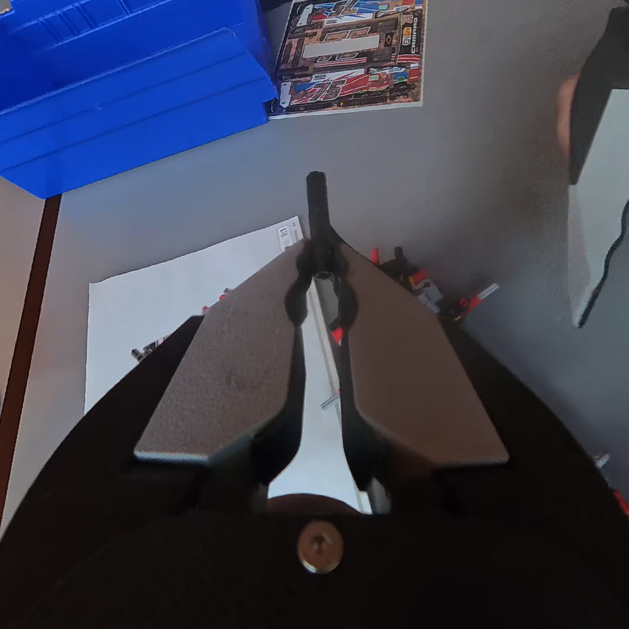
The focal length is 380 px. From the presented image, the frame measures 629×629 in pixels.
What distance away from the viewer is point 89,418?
7.4 cm

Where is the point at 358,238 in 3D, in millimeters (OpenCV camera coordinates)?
(35, -61, 294)

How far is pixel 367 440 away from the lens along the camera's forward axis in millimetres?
72

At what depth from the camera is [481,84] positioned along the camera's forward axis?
0.315m

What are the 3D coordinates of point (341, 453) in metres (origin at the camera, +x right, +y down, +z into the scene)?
(0.017, 0.083, 0.240)

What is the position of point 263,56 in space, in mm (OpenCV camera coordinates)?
(-46, -236, 328)

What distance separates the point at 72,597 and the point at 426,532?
0.146ft

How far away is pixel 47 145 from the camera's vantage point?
0.343 m

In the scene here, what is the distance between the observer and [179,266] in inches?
12.88

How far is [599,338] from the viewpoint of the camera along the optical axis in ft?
0.742

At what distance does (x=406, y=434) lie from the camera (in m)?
0.070

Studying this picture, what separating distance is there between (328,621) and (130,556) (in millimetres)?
26

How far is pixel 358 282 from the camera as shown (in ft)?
0.352

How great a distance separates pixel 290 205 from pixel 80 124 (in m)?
0.200

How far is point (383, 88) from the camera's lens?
34.3 centimetres
